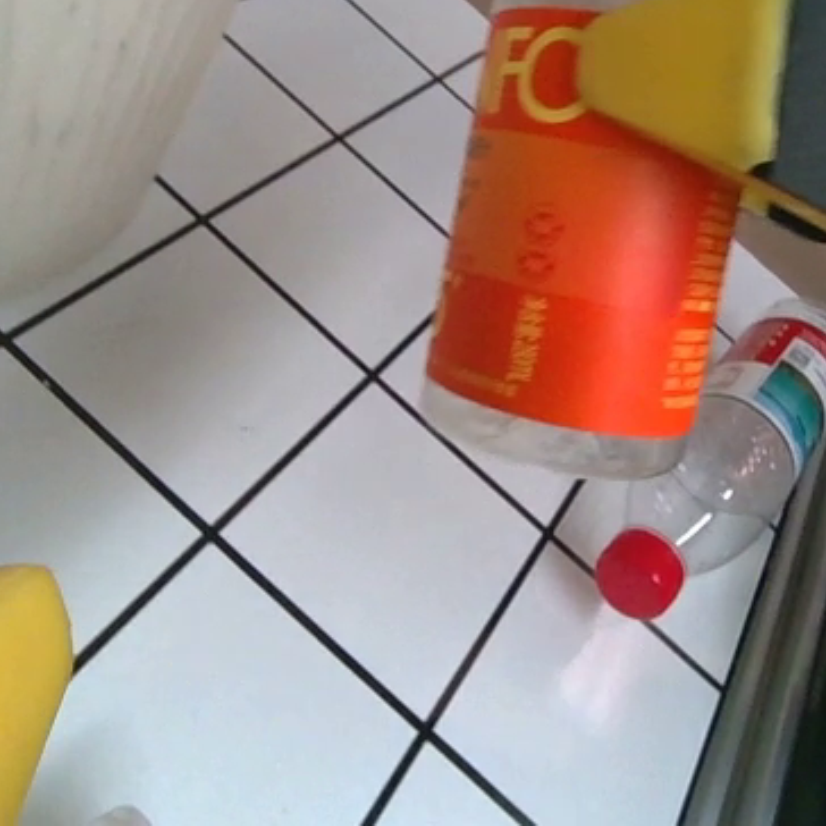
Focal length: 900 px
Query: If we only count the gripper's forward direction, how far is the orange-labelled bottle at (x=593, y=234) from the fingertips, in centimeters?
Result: 8.1 cm.
